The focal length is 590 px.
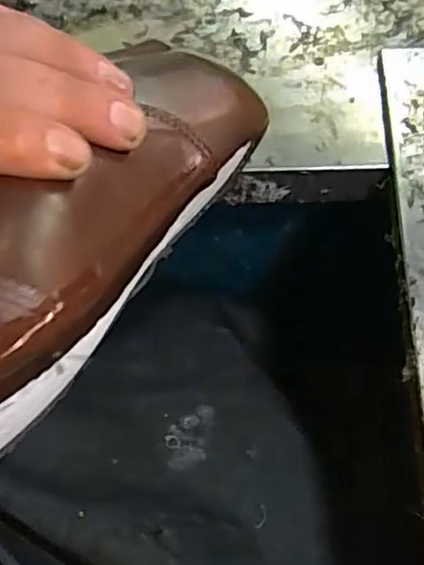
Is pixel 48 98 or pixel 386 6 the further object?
pixel 386 6

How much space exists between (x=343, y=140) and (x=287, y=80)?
0.063m

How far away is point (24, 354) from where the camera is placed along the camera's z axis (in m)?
0.154

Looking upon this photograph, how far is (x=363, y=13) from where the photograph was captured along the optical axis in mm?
491

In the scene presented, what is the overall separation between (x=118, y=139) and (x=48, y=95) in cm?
2.6

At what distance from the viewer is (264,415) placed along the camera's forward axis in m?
0.565

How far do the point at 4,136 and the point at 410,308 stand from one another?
287 mm

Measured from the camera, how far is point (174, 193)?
9.02 inches

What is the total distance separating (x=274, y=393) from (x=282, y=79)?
0.276 metres

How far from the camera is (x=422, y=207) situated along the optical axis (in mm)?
413

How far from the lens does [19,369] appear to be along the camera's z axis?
0.154 meters

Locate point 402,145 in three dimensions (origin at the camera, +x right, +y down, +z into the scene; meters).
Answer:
(0.135, -0.093, 0.432)

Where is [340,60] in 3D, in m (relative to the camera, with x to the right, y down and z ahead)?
(0.097, -0.160, 0.472)

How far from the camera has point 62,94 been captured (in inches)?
7.49

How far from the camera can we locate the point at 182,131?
23.7cm

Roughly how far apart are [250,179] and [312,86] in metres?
0.085

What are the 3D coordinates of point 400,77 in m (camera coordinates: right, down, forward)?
(0.139, -0.145, 0.457)

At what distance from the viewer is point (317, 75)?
0.467 meters

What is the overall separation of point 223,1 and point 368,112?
0.146 meters

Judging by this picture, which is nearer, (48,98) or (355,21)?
(48,98)
